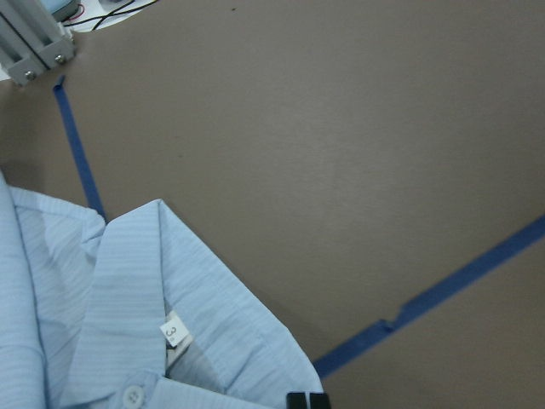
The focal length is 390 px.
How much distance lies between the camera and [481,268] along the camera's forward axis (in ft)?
0.70

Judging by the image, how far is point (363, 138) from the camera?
27.8 cm

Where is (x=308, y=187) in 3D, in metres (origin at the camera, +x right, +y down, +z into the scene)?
(0.024, -0.010, 0.267)

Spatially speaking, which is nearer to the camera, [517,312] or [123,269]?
[517,312]

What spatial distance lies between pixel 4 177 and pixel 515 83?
16.16 inches

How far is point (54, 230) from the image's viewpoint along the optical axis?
0.29 meters

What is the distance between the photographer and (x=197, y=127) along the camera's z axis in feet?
1.05

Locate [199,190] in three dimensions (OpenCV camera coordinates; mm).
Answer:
(-54, -9, 287)

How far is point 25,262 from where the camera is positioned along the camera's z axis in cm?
27.0

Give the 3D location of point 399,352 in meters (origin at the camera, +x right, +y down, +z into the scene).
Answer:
(0.064, 0.076, 0.199)

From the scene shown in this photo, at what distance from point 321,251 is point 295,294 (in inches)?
1.20

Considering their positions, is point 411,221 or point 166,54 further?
point 166,54

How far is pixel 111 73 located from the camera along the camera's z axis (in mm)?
380

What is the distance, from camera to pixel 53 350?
0.24 m

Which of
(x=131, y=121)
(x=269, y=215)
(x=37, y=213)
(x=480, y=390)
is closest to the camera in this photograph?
(x=480, y=390)

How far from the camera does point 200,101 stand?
0.33 meters

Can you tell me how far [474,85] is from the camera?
0.917 feet

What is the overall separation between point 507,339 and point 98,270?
23.2 cm

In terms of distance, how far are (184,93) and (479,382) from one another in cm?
29.7

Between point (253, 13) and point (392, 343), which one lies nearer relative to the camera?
point (392, 343)

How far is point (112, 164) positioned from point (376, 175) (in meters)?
0.21

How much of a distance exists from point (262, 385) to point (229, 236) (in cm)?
9.9

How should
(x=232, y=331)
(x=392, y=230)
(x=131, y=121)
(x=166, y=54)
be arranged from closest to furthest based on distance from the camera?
1. (x=232, y=331)
2. (x=392, y=230)
3. (x=131, y=121)
4. (x=166, y=54)
